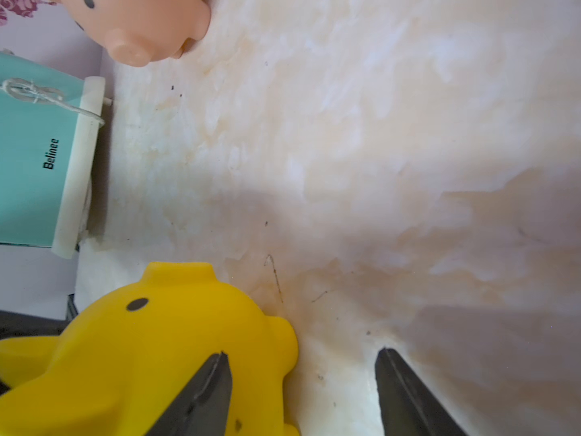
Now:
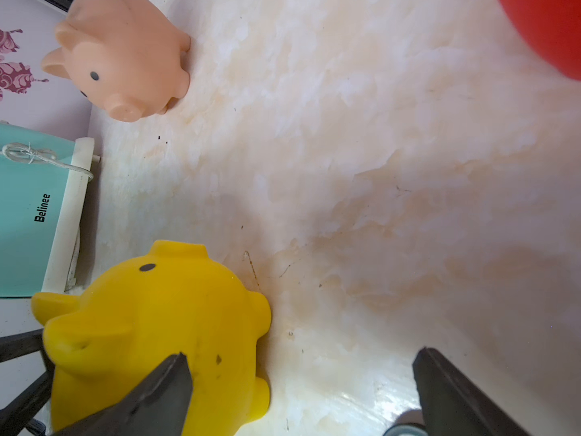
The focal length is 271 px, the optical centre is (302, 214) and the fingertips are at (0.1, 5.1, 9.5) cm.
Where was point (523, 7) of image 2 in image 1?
out of view
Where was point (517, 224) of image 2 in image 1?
out of view
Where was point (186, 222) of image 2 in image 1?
[200, 199]
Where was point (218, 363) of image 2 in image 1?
[238, 430]
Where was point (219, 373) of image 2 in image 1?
out of view
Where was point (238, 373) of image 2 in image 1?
[264, 434]
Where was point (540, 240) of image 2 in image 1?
out of view
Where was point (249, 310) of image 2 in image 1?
[271, 345]
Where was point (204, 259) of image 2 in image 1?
[212, 284]
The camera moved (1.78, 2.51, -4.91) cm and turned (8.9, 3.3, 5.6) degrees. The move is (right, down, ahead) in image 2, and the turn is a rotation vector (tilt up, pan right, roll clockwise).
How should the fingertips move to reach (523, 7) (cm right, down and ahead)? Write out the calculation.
Match in image 1: out of view, so can't triangulate
Depth by eye ≈ 11.4 cm
Right of the camera ≈ 9.4 cm
Down from the camera ≈ -8.1 cm
Offset = (right, down, depth) - fingertips = (9.4, -8.1, 11.4) - (0.1, 5.1, 9.5) = (9.3, -13.2, 1.9) cm
Would closing now pinch that exact spot? no
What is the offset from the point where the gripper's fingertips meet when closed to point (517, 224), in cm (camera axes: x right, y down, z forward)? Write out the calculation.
Match in image 1: out of view, so can't triangulate
Depth by eye ≈ 10.8 cm
Right of the camera = (x - centre x) × depth / focal length = (517 - 302) × 10.8 / 271 = 8.6 cm
Down from the camera = (y - centre y) × depth / focal length = (224 - 214) × 10.8 / 271 = 0.4 cm
Offset = (right, down, depth) - fingertips = (8.6, 0.4, 10.8) - (0.1, 5.1, 9.5) = (8.5, -4.7, 1.3) cm
Would closing now pinch that exact spot? no
